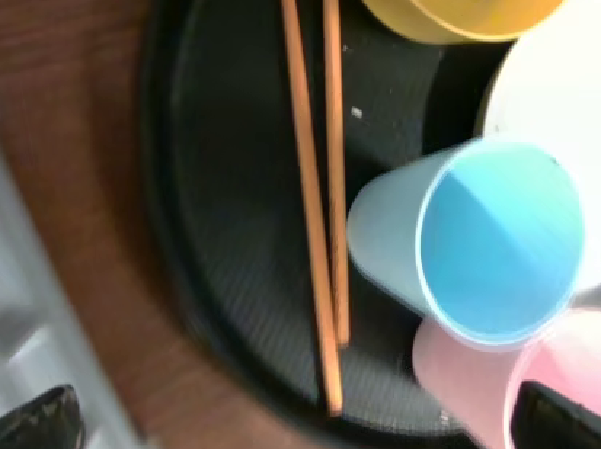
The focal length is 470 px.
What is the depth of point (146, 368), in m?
0.217
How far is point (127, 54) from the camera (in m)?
0.205
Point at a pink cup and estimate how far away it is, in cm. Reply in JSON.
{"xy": [585, 358], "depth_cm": 20.4}
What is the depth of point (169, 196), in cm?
20.8
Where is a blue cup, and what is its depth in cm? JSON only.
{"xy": [466, 221], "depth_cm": 22.6}
